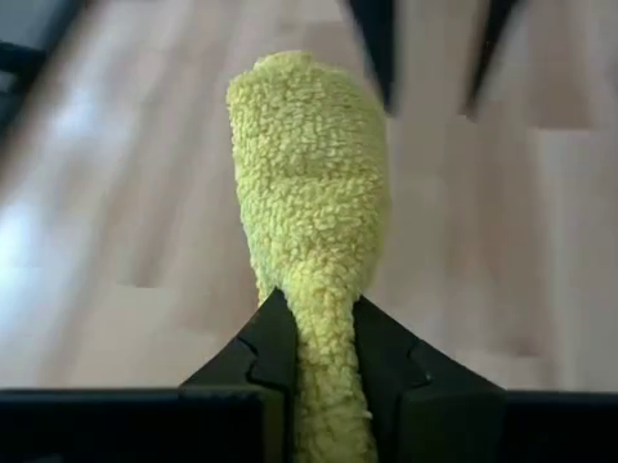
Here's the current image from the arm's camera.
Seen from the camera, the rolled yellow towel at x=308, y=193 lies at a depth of 104 millimetres.
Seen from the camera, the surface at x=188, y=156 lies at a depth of 283 millimetres.
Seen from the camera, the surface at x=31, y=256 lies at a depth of 268 millimetres.
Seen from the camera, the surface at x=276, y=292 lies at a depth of 98 millimetres.
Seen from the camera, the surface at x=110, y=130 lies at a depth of 308 millimetres.
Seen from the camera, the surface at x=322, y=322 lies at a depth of 83 millimetres.
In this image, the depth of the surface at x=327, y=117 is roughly 113 millimetres.
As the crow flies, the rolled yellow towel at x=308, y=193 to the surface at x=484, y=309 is 142 millimetres.
